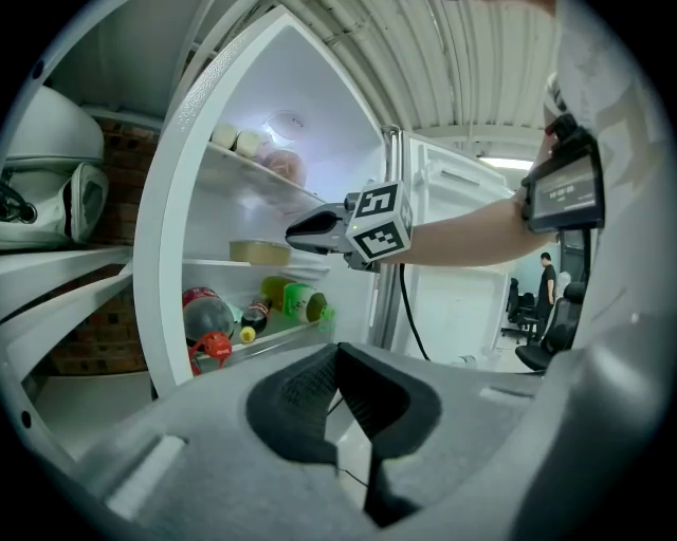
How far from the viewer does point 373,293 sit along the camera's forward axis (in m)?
0.451

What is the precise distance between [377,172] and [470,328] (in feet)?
1.918

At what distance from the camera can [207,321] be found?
0.212 meters

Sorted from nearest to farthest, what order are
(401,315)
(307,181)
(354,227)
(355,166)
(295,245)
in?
(354,227), (295,245), (401,315), (355,166), (307,181)

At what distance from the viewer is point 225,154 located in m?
0.212

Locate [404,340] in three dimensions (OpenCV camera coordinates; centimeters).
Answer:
(18.3, 20.2, 41.1)

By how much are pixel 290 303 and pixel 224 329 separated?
23.8cm

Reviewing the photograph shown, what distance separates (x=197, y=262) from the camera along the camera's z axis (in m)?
0.207

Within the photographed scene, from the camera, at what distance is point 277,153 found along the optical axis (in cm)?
28.8

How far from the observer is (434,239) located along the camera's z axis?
21.7cm

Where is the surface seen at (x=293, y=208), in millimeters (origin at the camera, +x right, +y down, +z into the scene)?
(-168, -222, 549)

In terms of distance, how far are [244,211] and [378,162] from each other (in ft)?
1.560

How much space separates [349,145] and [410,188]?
0.249m

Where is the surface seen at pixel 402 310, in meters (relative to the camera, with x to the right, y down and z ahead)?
(0.170, 0.111, 0.409)

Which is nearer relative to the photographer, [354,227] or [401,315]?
[354,227]

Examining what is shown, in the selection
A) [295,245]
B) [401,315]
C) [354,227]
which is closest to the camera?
[354,227]

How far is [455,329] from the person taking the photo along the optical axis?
424 millimetres

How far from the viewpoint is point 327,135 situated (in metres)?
0.405

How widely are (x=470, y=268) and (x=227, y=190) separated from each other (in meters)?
0.786

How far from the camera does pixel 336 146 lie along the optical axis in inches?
17.77

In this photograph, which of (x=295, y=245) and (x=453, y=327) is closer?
(x=295, y=245)

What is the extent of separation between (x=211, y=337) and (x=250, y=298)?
0.388 meters

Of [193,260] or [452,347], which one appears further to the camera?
[452,347]
